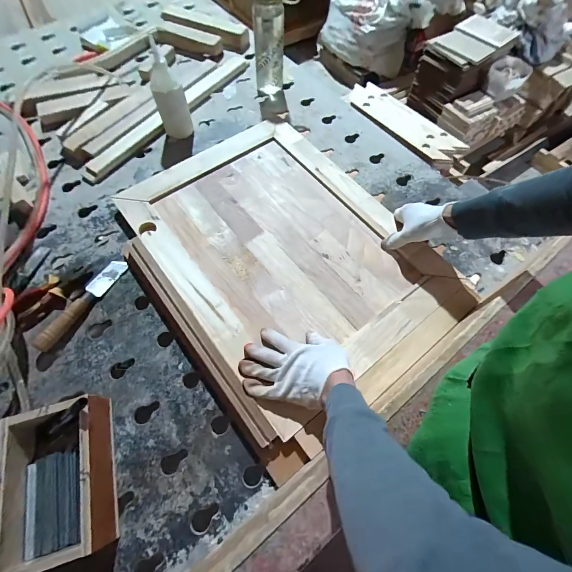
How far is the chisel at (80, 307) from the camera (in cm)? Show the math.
Endpoints: (124, 261), (37, 349)
Physical span ≈ 22.1 cm
Apparent span = sqrt((124 - 37)^2 + (349 - 261)^2) = 124 px
Focal length ≈ 310 px
Distance = focal length * physical span / apparent span = 310 * 22.1 / 124 = 55.2 cm
